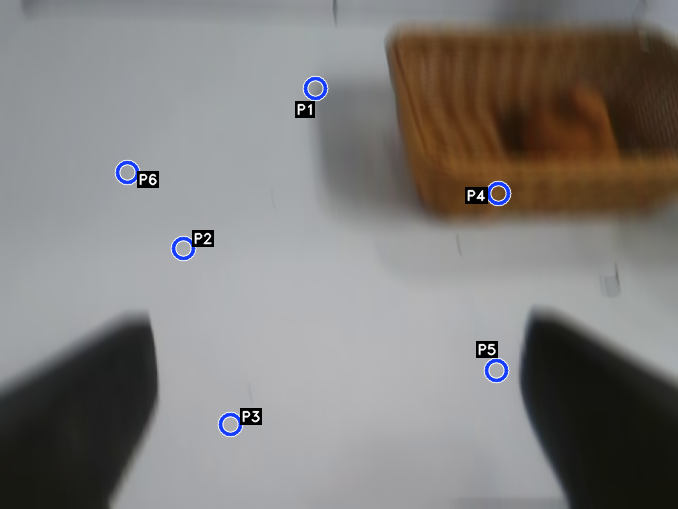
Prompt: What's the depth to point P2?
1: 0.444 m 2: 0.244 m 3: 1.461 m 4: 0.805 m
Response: 1: 0.444 m

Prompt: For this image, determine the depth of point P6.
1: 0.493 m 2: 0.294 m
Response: 1: 0.493 m

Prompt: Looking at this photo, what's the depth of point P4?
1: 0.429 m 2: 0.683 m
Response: 1: 0.429 m

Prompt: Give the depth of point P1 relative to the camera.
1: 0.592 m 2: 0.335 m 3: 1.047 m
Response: 1: 0.592 m

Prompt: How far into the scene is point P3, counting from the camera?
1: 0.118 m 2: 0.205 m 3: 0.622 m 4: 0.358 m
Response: 4: 0.358 m

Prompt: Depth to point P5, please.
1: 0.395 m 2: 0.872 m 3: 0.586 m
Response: 1: 0.395 m

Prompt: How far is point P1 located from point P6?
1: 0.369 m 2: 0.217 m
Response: 2: 0.217 m

